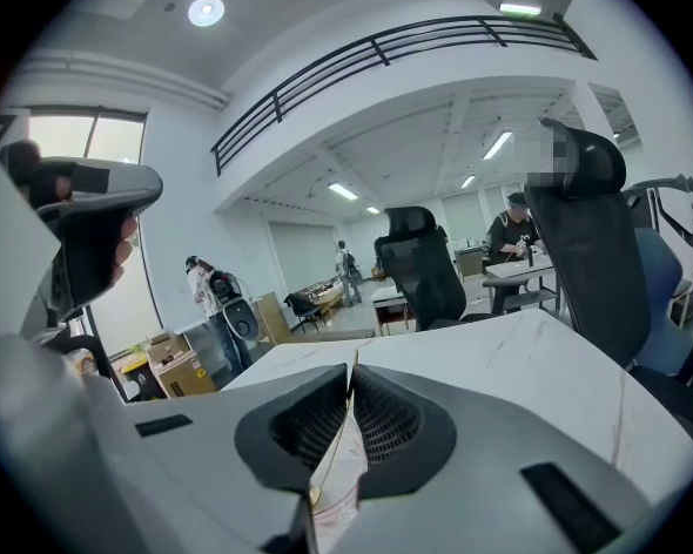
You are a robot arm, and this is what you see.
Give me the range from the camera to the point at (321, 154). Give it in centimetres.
~209.1 centimetres
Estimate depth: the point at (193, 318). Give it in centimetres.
~192.5 centimetres
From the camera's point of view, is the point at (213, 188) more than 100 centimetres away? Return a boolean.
True
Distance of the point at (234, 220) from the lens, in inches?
~109.1 inches
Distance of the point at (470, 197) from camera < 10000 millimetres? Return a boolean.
True
